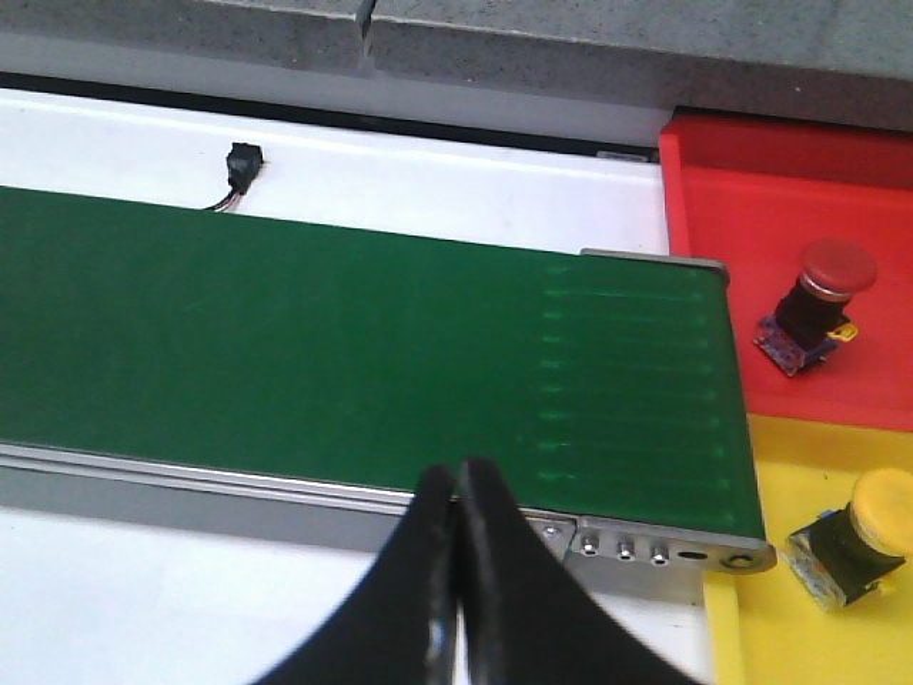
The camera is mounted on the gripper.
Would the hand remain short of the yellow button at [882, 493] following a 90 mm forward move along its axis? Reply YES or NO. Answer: YES
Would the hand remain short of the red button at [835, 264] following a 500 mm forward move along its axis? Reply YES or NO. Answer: NO
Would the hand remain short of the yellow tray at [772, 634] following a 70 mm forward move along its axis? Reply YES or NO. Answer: YES
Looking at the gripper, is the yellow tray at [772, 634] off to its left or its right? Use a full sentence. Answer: To line up with the yellow tray at [772, 634], the gripper must shift right.
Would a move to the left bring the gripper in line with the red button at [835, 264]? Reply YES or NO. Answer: NO
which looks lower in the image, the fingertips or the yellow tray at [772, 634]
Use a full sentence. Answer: In the image, the yellow tray at [772, 634] appears lower than the fingertips.
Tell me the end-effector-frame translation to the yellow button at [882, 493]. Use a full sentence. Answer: Using the gripper's own axes, the move from the fingertips to the yellow button at [882, 493] is 0.173 m right, 0.096 m down and 0.152 m forward.
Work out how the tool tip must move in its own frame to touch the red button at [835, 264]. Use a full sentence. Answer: In the end effector's own frame, reaching the red button at [835, 264] takes a move of 0.194 m right, 0.028 m down and 0.258 m forward.
